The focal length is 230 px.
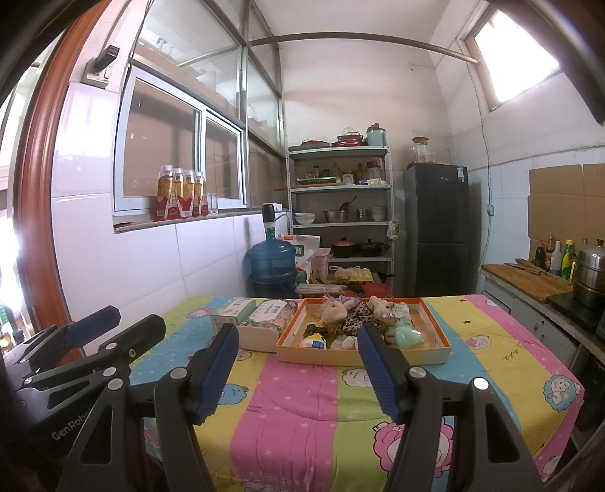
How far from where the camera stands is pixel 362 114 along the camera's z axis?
2144mm

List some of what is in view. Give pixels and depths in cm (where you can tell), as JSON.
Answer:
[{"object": "steel pot", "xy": [590, 273]}, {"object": "orange-rimmed cardboard tray", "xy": [435, 335], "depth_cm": 37.9}, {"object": "dark fridge", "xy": [437, 227], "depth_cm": 179.8}, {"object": "blue water jug", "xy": [272, 265]}, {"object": "metal shelf", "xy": [340, 224], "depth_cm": 216.3}]

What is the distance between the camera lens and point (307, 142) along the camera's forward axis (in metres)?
2.07

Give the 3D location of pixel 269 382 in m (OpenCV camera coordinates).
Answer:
(-0.047, 0.186, 0.330)

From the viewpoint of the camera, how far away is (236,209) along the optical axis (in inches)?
51.42

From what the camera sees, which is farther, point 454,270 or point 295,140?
point 295,140

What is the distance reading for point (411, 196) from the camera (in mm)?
1957

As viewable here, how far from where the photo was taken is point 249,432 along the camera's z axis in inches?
9.05

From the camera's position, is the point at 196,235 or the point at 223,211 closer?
the point at 196,235

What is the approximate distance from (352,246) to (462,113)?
1.96 m

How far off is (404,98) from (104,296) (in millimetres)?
3070

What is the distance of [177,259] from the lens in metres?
0.71

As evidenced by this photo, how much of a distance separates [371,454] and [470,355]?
264 mm

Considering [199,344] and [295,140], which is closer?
[199,344]

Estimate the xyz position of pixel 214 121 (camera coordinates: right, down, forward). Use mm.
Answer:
(-470, -785, 1041)

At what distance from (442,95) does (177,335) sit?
3.32m

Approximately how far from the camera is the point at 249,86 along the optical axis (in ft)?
4.97

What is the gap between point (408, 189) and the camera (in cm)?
203.6
